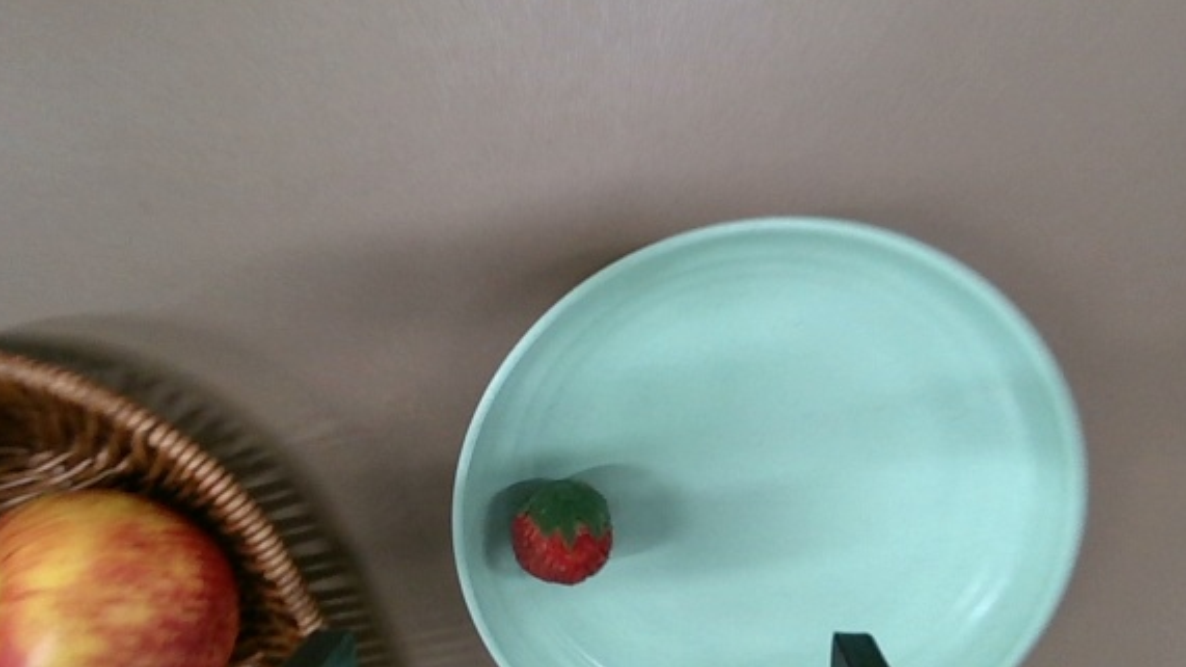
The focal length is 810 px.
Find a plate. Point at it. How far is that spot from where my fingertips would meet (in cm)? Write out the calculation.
Where the fingertips would meet: at (595, 650), depth ~ 16.4 cm
Plate: at (804, 443), depth ~ 27.0 cm
Ahead = object depth - fingertip depth = 27.0 - 16.4 = 10.6 cm
Right of the fingertips ~ 6.3 cm
Down from the fingertips ~ -2.9 cm
Straight-line distance = sqrt(ahead**2 + right**2 + down**2) = sqrt(10.6**2 + 6.3**2 + (-2.9)**2) = 12.7 cm
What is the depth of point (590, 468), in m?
0.27
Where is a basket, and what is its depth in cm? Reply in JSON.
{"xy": [260, 551], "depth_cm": 23.8}
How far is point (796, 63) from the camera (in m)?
0.24
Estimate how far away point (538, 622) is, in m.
0.27
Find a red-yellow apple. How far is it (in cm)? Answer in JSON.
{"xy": [92, 628], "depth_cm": 20.3}
